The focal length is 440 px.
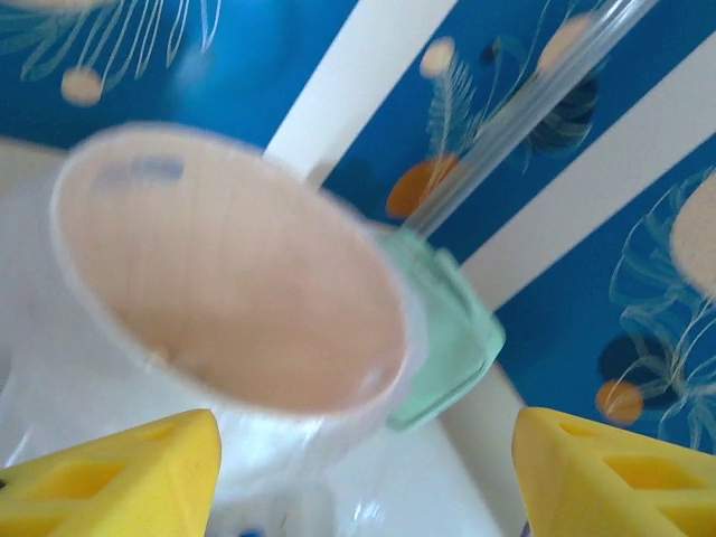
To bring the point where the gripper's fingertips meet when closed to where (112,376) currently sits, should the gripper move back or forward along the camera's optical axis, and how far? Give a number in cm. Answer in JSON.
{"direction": "forward", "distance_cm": 11.2}

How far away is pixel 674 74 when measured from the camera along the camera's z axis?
63.4cm

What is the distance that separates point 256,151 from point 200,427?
0.57m

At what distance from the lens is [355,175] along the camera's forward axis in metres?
0.73

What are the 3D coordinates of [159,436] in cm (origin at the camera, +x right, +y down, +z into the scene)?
(-3.6, 3.1, 8.0)

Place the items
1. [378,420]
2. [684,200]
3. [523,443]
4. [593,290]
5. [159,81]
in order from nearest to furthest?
[523,443], [378,420], [159,81], [684,200], [593,290]

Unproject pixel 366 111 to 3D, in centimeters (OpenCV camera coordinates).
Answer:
(1.1, -22.7, 63.8)

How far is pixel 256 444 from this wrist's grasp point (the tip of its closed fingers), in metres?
0.16

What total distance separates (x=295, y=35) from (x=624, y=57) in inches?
20.47

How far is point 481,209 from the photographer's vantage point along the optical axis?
83.4cm

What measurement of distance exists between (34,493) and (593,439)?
0.09 m

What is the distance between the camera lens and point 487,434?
0.79 metres

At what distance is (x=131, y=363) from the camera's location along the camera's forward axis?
0.20 m

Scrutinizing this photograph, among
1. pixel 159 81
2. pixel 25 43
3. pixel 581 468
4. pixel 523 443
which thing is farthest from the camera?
pixel 159 81

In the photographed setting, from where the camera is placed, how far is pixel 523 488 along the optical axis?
0.09 m

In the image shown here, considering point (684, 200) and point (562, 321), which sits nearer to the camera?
point (684, 200)

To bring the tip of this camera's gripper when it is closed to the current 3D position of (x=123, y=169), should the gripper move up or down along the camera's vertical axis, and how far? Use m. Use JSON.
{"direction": "up", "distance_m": 0.104}

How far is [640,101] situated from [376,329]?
598 millimetres

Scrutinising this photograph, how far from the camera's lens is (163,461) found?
0.232 ft

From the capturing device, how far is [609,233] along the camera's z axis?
68.0 centimetres

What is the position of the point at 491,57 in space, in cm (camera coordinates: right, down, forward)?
(20.1, -31.7, 66.0)

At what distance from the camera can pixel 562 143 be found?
73.8cm

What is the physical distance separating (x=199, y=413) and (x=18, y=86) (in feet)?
1.62

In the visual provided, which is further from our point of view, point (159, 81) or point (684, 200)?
point (684, 200)

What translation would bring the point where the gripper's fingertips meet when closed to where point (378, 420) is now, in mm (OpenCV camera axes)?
(11, 61, 184)

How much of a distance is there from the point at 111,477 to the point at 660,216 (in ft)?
2.46

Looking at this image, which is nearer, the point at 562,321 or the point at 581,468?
the point at 581,468
